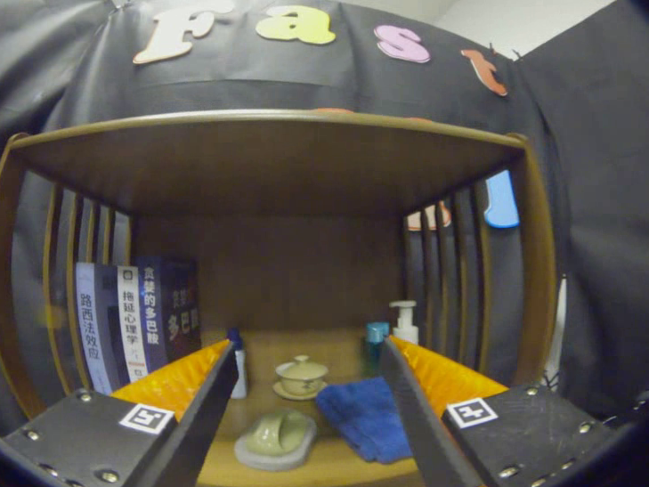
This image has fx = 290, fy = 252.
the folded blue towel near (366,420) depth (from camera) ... 0.255 m
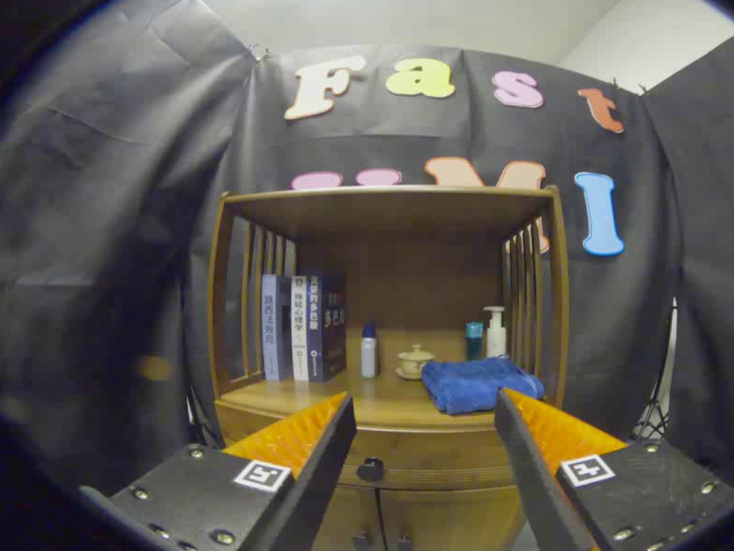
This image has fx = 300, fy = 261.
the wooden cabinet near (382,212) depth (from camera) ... 0.535 m
